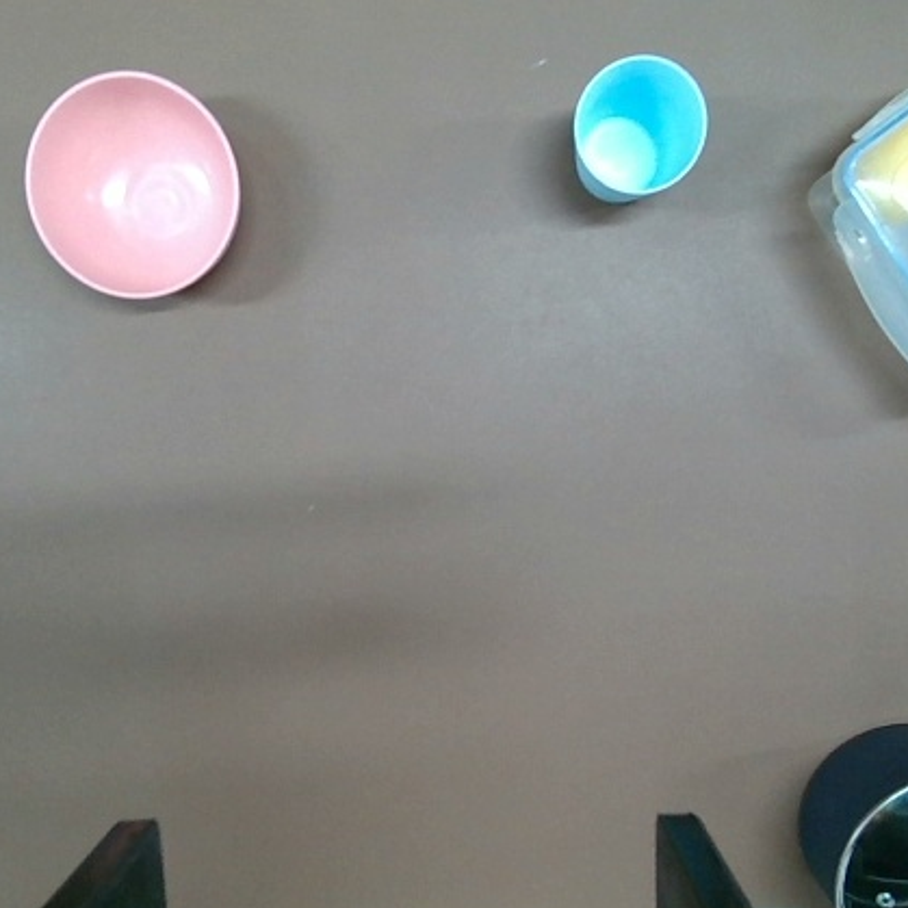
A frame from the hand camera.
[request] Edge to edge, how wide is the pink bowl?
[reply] 134mm
